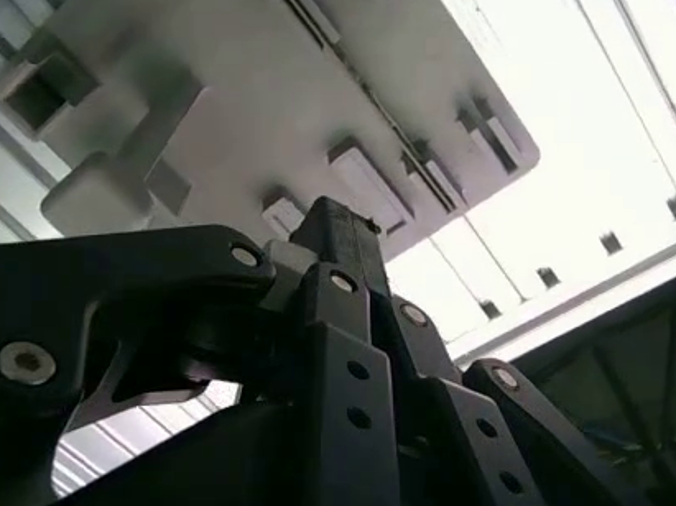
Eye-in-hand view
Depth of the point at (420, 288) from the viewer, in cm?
Approx. 40.6 centimetres
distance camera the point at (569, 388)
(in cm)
Approx. 144.3 centimetres
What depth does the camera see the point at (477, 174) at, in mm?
Approx. 359 millimetres
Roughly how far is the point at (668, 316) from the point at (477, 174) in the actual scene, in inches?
Approx. 46.3 inches
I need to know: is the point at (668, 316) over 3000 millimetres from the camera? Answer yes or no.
No
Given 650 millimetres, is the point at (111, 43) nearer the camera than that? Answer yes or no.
Yes
